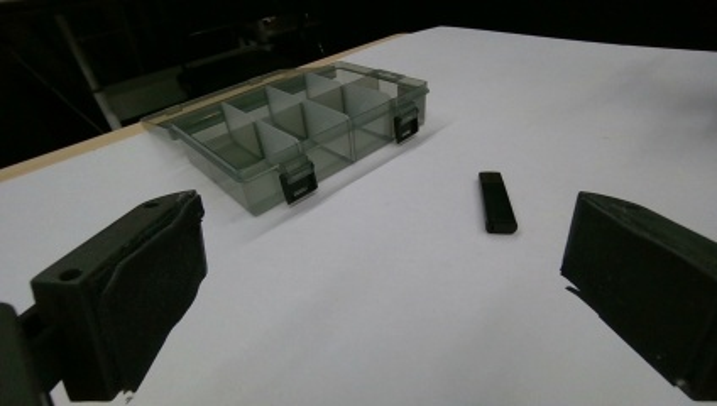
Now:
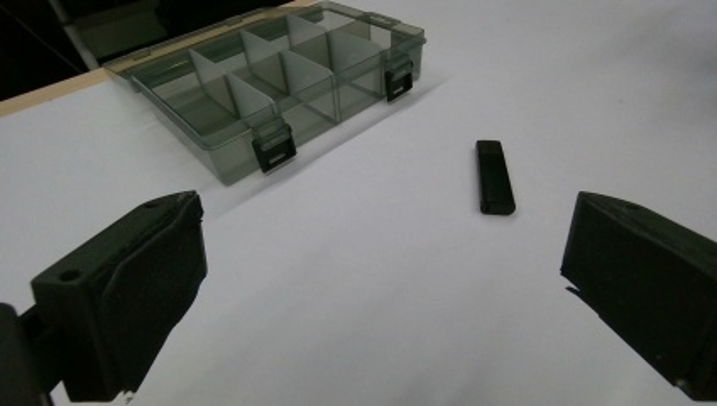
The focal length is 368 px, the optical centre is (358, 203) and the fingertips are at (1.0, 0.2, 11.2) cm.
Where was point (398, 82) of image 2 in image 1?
[405, 126]
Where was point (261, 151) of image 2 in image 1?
[287, 184]
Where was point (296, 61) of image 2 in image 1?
[316, 109]
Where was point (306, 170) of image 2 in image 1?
[326, 201]
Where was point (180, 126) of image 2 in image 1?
[216, 164]
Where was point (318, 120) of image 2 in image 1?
[335, 160]
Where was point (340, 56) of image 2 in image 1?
[353, 105]
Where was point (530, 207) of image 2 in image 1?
[531, 226]
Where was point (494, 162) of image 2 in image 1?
[495, 189]
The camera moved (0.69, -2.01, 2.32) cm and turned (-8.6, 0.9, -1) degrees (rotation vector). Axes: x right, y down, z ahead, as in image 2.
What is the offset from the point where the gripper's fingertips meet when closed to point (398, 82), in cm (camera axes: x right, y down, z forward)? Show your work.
In image 1: (405, 126)
Lens distortion: small, but there's too little parallax to triangulate reliably
Depth: about 29.0 cm
Right of the camera = (x - centre x) * depth / focal length = (398 - 358) * 29.0 / 368 = 3.2 cm
Down from the camera = (y - centre y) * depth / focal length = (82 - 203) * 29.0 / 368 = -9.5 cm
From the fingertips = (right, down, depth) - fingertips = (3.2, -9.5, 29.0) - (1.0, 0.2, 11.2) = (2.2, -9.7, 17.8) cm
Between the fingers? no
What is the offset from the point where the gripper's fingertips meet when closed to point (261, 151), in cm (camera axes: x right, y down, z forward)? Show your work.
In image 1: (287, 184)
Lens distortion: small
Without the rotation = (287, 184) rotated by (8.6, -0.9, 1) degrees = (280, 126)
Disparity in y = 126 - 151 = -25 px
Pixels from centre = 126 - 203 = -77 px
Depth = (focal length * move down - pixels from centre * move ahead) / disparity = (368 * (-2.01) - (-77) * 2.32) / (-25) = (-739.68 - (-178.64)) / (-25) = -561.04 / (-25) = 22.4 cm
Right of the camera = (x - centre x) * depth / focal length = (261 - 358) * 22.4 / 368 = -5.9 cm
Down from the camera = (y - centre y) * depth / focal length = (151 - 203) * 22.4 / 368 = -3.2 cm
From the fingertips = (right, down, depth) - fingertips = (-5.9, -3.2, 22.4) - (1.0, 0.2, 11.2) = (-6.9, -3.4, 11.2) cm
Between the fingers? no
